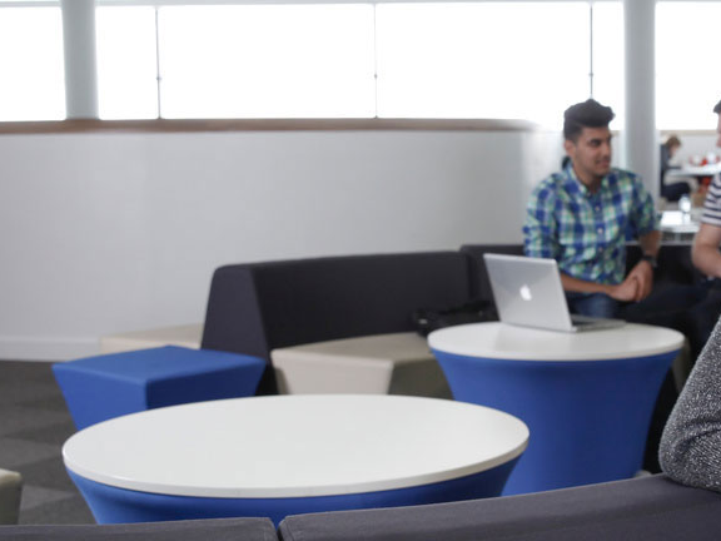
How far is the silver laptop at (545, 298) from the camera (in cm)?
358.8
